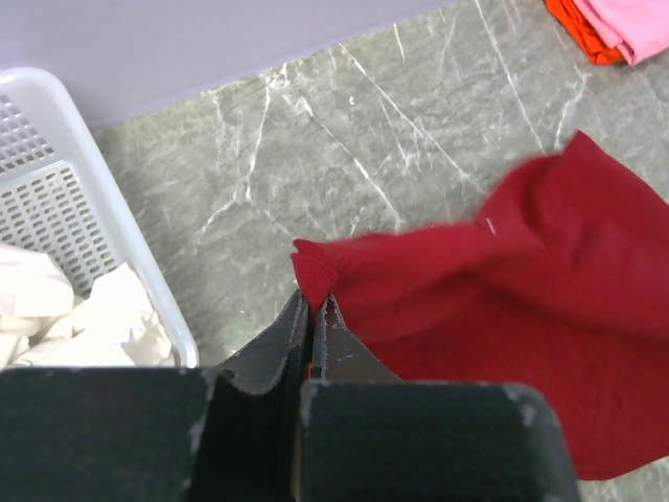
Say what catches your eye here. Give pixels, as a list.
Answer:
- white basket (141, 282)

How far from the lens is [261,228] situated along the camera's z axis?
0.476 metres

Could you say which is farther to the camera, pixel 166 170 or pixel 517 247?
pixel 166 170

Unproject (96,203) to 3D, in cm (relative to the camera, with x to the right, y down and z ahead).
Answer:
(-26.3, -5.6, 45.1)

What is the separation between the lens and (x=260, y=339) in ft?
0.320

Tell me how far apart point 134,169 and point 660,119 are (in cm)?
73.5

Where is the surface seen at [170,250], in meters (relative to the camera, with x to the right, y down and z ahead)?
(-0.181, -0.004, 0.456)

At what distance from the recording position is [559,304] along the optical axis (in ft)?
1.297

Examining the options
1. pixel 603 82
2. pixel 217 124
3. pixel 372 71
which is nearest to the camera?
pixel 217 124

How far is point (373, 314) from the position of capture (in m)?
0.345

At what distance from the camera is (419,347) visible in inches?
14.50

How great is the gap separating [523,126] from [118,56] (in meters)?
0.509

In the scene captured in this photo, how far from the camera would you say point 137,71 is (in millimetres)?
448

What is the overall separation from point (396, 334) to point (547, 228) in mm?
188

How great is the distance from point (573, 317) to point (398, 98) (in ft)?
1.131

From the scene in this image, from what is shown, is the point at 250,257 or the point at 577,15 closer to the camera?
the point at 250,257

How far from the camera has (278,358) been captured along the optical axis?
0.085m

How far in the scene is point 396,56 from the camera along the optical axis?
57.2cm
